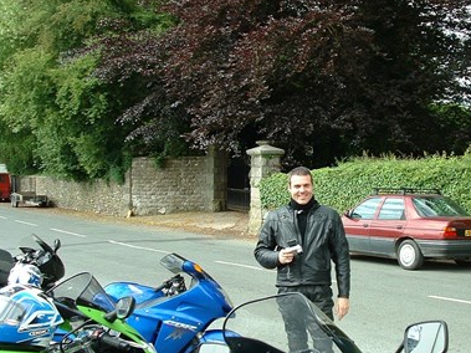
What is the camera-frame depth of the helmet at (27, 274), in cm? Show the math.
Edge pixels: (7, 277), (42, 277)
Actual size across the line of sight: about 23.5 cm
Size in the image = 42 - 7 = 35 px
Focal length: about 690 px
Distance from the camera = focal length * actual size / size in the image = 690 * 23.5 / 35 = 463.3 cm
